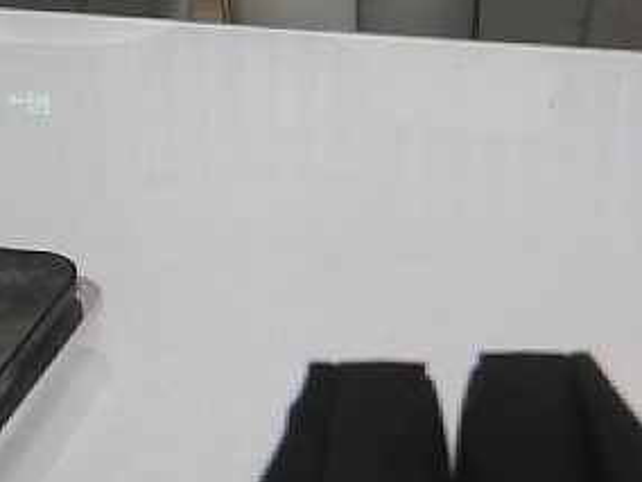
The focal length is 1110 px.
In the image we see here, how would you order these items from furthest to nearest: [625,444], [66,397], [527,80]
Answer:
1. [527,80]
2. [66,397]
3. [625,444]

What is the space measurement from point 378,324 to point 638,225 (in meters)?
0.173

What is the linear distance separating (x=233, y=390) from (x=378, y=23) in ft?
2.493

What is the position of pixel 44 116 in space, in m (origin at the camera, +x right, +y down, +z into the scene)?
(-0.173, -0.079, 0.717)

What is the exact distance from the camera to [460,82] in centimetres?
78.3

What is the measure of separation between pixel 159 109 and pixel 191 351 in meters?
0.286

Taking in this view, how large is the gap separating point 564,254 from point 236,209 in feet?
0.574

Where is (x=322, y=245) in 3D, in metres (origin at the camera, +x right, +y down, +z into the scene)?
(0.001, 0.002, 0.566)

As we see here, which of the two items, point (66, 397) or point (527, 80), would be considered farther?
point (527, 80)

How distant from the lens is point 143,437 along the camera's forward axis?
1.419 ft

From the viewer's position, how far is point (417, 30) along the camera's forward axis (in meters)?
1.159

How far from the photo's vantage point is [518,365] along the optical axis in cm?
12.2

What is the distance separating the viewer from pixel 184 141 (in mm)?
686

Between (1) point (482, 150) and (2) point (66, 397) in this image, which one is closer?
(2) point (66, 397)

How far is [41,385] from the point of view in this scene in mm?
432

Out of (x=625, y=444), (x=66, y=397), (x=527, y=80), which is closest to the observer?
(x=625, y=444)

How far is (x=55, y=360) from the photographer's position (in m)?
0.442

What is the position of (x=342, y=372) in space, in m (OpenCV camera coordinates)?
(0.002, 0.014, 0.124)

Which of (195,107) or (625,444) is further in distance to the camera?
(195,107)

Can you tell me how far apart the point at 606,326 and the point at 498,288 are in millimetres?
56

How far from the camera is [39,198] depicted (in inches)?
24.22

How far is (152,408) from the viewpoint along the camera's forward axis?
44.8cm

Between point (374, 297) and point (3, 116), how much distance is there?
314 mm
